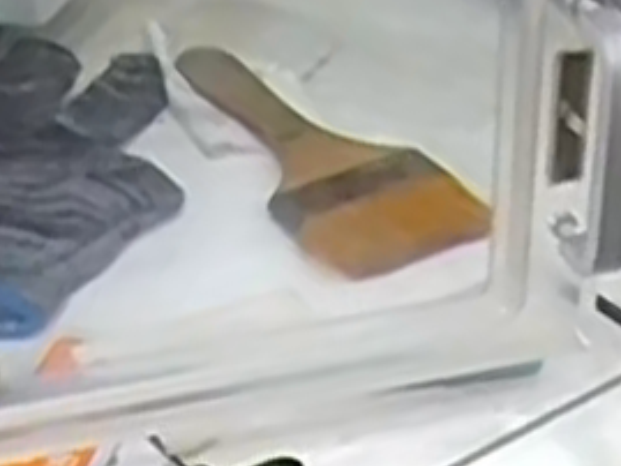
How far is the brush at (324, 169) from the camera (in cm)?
55.5
